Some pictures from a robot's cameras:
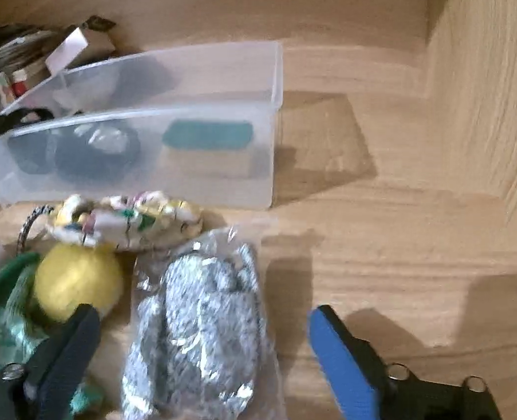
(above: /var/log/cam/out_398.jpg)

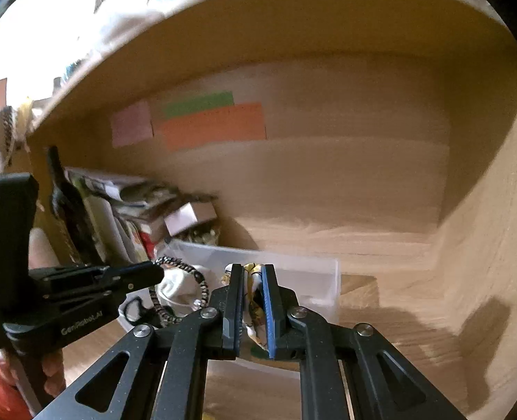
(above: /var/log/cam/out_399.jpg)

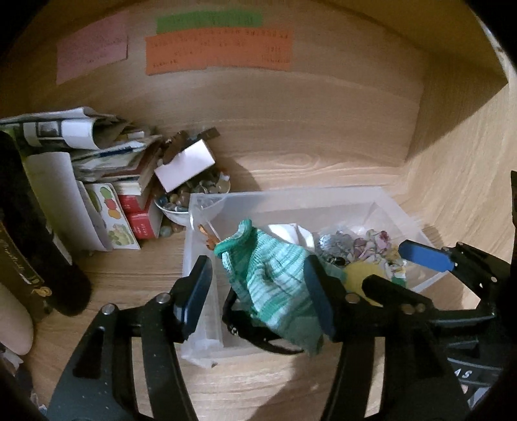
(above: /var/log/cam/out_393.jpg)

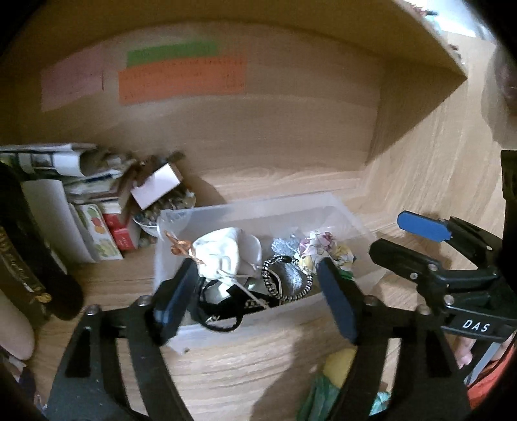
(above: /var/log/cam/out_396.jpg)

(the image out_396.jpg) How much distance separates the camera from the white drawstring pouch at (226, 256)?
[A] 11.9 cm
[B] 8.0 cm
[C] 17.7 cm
C
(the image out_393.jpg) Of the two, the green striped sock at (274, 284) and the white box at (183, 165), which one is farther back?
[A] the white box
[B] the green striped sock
A
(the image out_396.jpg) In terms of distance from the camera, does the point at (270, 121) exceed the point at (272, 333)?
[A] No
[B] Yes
B
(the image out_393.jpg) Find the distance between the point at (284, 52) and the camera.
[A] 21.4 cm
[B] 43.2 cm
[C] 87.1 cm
A
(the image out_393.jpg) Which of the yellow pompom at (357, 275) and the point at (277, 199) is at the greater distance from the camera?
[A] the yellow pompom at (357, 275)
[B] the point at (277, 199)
B
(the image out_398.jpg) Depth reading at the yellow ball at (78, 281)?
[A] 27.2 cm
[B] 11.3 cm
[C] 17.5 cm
B
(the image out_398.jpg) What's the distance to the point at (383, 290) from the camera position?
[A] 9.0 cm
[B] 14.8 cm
B
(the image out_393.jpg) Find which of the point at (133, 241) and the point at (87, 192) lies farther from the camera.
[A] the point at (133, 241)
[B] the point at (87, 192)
A
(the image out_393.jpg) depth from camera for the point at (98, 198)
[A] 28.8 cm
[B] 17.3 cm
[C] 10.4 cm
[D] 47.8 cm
B
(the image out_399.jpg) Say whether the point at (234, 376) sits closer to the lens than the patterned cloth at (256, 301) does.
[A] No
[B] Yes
A
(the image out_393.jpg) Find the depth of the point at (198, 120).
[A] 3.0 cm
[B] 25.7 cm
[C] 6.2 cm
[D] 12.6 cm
B
